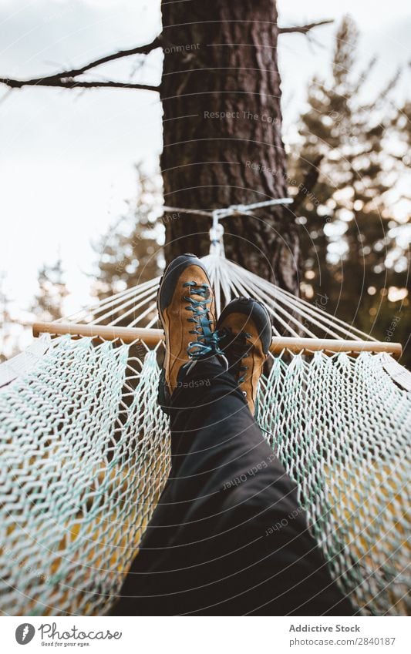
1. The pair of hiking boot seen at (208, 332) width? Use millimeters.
242 millimeters
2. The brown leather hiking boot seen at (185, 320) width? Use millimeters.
106 millimeters
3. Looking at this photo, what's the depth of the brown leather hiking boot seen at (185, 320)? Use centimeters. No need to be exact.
124 centimeters
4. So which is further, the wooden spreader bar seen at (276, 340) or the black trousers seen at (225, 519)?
the wooden spreader bar
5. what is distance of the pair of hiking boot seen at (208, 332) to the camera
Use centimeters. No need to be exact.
124 centimeters
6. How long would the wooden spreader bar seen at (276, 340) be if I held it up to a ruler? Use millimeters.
688 millimeters
